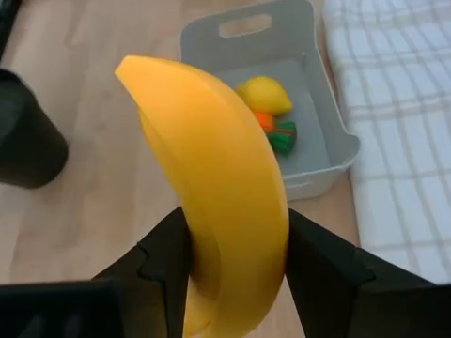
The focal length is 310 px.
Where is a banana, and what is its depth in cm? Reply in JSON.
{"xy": [204, 132], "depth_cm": 8.0}
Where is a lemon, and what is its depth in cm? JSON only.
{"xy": [262, 93], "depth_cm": 31.5}
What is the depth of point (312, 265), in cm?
7.8
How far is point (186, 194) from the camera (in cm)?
8.6
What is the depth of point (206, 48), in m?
0.338
